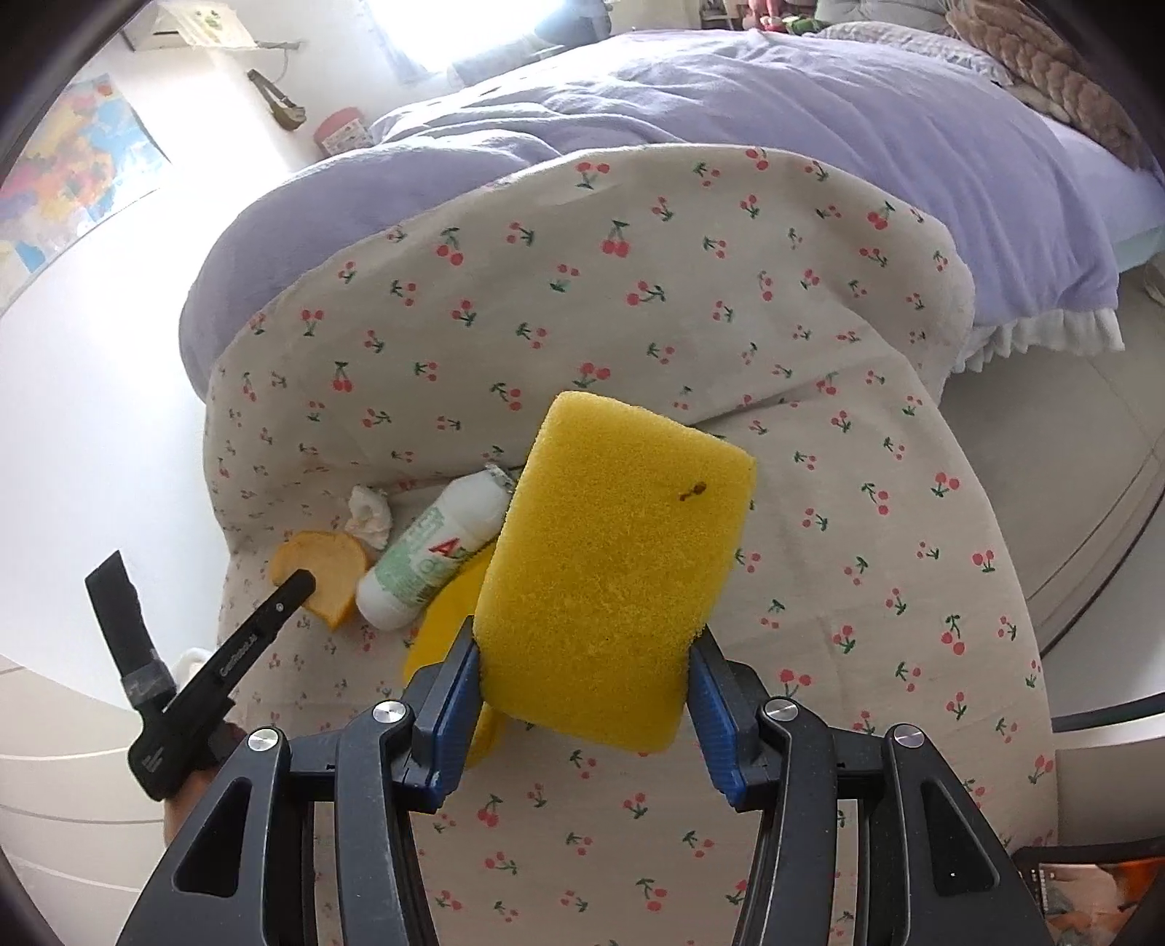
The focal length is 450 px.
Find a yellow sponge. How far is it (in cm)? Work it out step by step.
Position in the image: (612, 568)
Opposite edges: (497, 539), (711, 611)
Size in the image = sqrt((711 - 497)^2 + (611 - 539)^2) = 226 px
True size ≈ 5.3 cm
Depth = focal length * true size / size in the image = 450 * 5.3 / 226 = 10.6 cm
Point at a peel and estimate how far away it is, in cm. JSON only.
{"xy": [328, 568], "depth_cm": 26.0}
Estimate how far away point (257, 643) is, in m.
0.17
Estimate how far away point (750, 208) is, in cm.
17.6
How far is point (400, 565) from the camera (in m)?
0.23
